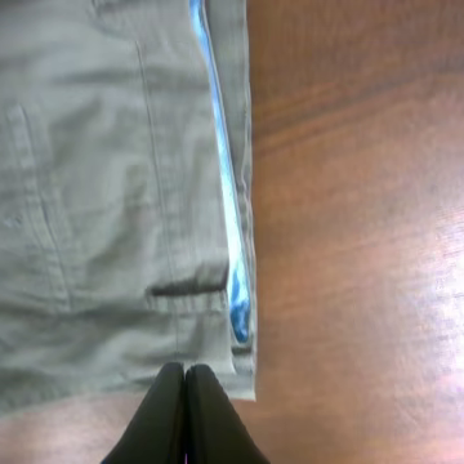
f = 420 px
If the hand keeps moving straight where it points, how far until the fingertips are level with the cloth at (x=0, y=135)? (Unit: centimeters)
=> 19.8 cm.
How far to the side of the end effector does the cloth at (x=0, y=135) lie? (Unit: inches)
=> Left 4.7 in.
